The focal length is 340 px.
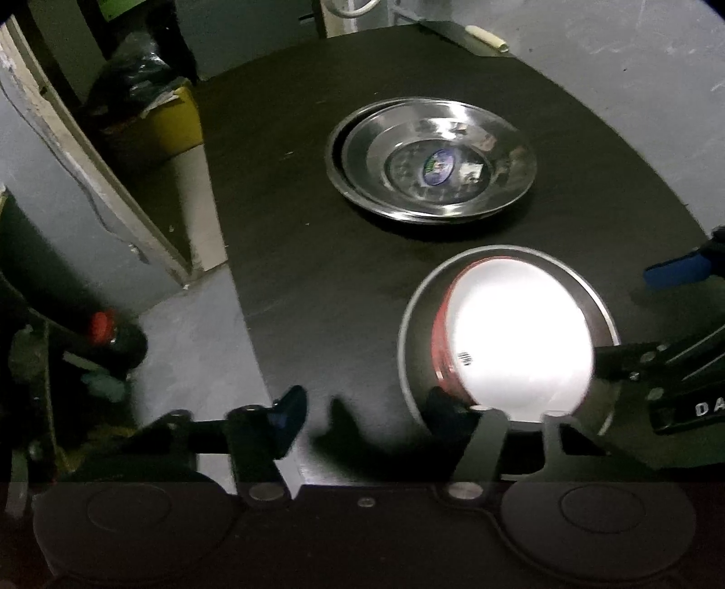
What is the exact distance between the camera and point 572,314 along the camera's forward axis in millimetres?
157

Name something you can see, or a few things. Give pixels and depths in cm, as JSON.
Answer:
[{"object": "yellow bin", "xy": [181, 123], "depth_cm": 130.7}]

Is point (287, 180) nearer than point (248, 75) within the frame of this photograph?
Yes

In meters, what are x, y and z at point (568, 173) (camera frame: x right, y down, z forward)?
(0.202, -0.138, 0.274)

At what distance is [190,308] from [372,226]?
1061 millimetres

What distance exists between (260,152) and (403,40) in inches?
13.59

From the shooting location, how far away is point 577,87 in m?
0.33

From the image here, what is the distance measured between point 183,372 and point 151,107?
1241 millimetres

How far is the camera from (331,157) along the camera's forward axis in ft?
0.83

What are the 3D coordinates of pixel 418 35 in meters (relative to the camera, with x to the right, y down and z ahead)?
(0.088, -0.473, 0.430)

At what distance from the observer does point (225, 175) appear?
300 millimetres

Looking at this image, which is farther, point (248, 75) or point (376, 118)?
point (248, 75)

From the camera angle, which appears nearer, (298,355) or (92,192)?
(298,355)

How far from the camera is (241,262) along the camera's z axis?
25.3cm

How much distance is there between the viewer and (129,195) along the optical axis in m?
0.77

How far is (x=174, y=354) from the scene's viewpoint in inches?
40.64

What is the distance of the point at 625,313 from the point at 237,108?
0.48 meters

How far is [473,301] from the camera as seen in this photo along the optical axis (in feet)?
0.54
